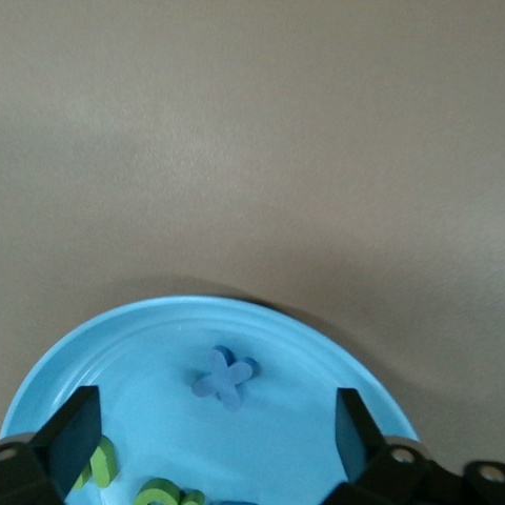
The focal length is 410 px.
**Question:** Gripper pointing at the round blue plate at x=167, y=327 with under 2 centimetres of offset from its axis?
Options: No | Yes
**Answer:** No

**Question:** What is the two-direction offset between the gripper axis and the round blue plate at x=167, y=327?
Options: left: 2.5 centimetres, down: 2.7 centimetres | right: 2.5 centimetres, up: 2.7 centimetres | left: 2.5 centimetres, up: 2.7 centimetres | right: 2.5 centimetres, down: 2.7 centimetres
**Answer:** left: 2.5 centimetres, up: 2.7 centimetres

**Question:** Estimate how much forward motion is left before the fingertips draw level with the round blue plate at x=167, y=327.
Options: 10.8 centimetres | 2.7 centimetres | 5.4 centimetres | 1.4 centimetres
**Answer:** 2.7 centimetres

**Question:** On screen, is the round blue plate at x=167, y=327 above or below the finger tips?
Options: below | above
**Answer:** above

